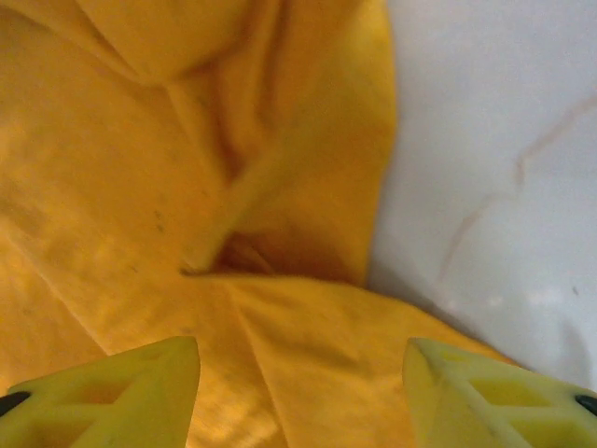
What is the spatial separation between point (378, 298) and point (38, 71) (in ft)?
0.557

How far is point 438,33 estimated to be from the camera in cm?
11.1

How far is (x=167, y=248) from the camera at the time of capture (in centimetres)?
16.2

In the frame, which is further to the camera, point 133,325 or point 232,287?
point 133,325

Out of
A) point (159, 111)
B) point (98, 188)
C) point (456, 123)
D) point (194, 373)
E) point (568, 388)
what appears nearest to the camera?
point (568, 388)

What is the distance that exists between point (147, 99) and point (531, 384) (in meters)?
0.148

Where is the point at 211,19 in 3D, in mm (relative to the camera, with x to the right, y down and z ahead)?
(-28, -68, 120)

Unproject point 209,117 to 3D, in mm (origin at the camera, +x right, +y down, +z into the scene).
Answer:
(-33, -40, 138)

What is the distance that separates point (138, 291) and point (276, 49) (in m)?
0.125

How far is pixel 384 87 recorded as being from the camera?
0.118 metres

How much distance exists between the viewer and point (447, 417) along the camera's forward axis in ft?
0.222

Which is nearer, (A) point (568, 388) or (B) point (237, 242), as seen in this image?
(A) point (568, 388)

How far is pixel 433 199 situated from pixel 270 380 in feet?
0.353

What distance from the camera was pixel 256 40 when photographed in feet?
0.406

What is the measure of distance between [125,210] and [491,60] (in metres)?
0.151

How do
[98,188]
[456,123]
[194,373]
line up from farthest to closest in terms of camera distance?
[98,188], [456,123], [194,373]

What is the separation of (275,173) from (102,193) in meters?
0.086

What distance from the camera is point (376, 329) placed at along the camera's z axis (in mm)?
146

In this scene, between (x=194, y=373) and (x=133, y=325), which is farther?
(x=133, y=325)

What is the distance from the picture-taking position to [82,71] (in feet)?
0.483

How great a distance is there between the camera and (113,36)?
12.9 centimetres

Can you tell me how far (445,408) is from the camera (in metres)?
0.068

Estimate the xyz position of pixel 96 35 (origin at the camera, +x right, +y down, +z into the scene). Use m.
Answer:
(-0.075, -0.070, 0.135)
